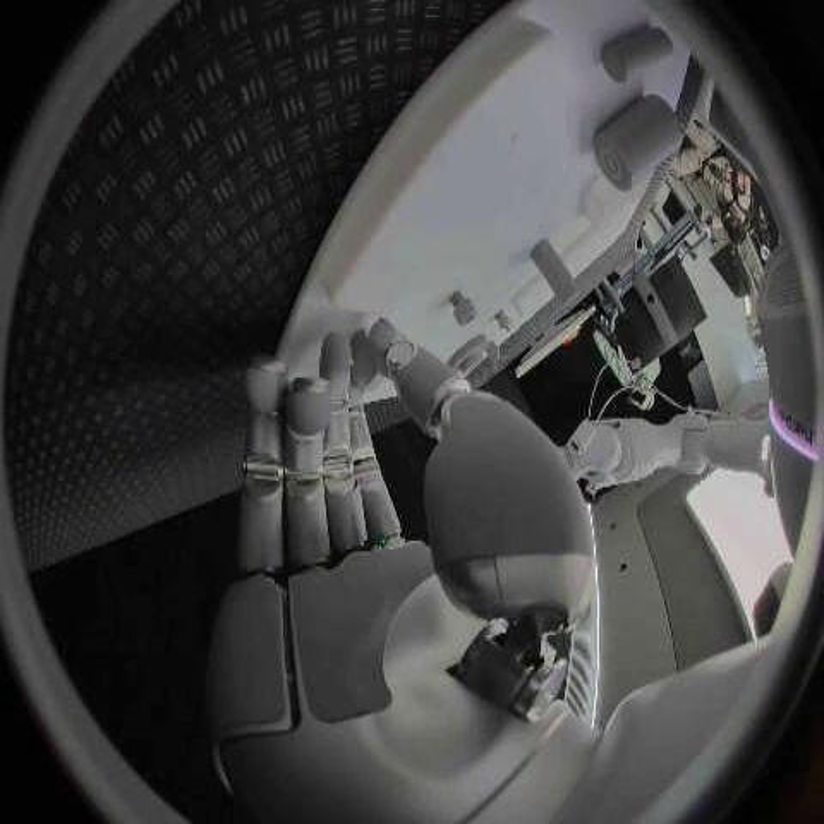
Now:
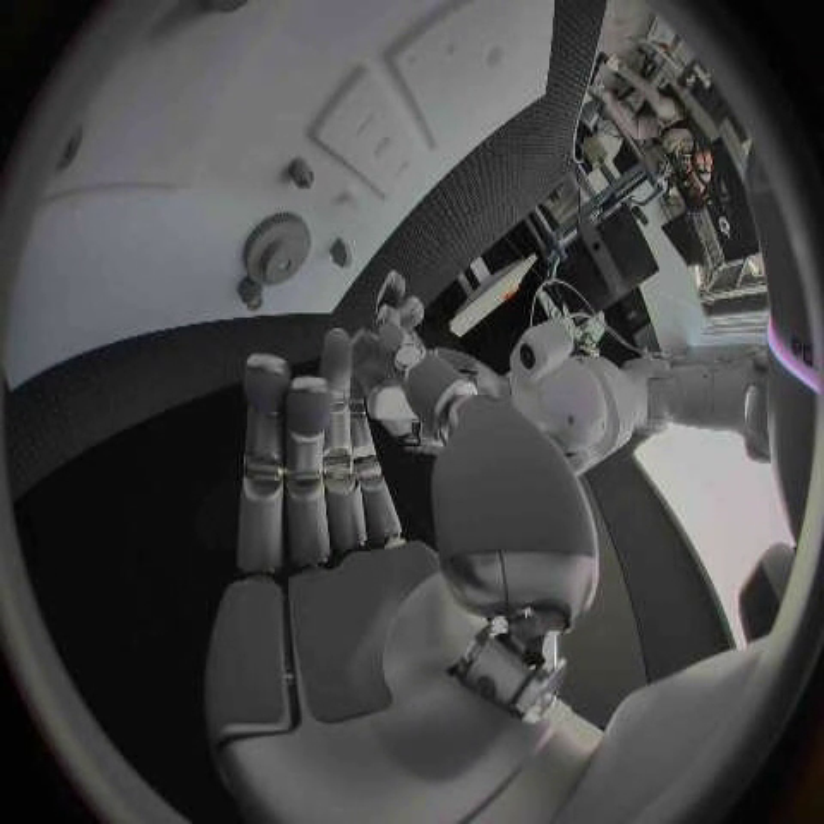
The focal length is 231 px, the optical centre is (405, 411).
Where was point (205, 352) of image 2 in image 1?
[389, 409]
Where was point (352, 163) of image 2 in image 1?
[522, 308]
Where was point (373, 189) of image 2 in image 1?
[520, 313]
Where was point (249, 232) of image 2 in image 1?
[461, 345]
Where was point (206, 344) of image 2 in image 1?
[394, 404]
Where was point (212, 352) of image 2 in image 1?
[392, 409]
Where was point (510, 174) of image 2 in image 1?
[590, 275]
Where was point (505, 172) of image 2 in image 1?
[588, 275]
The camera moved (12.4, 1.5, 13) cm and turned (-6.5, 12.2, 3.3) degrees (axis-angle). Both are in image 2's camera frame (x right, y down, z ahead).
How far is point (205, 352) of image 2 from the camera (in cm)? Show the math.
Match in image 1: (389, 409)
Lens distortion: too large to triangulate
Estimated depth ≈ 19.2 cm
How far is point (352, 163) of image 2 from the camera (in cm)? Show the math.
Match in image 1: (522, 308)
Lens distortion: too large to triangulate
Estimated depth ≈ 13.7 cm
